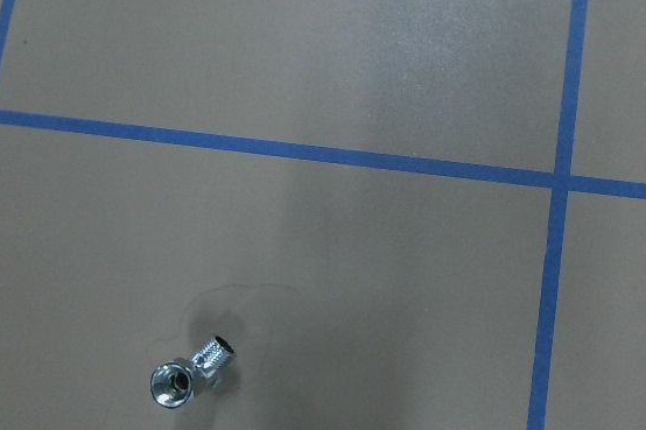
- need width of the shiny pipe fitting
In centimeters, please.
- 2.1cm
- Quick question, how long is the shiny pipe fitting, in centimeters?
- 4.9cm
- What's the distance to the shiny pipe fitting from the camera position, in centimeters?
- 31.0cm
